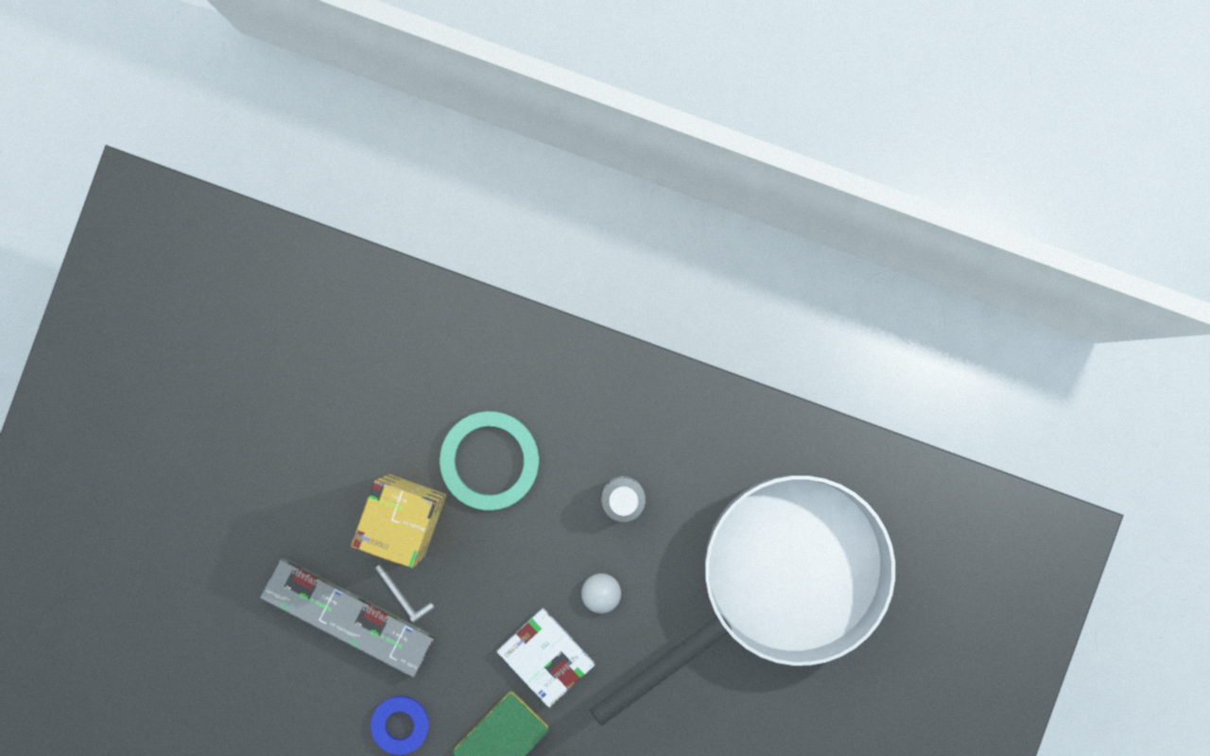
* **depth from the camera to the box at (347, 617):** 11 ft
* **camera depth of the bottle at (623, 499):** 11 ft
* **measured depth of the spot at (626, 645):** 11 ft
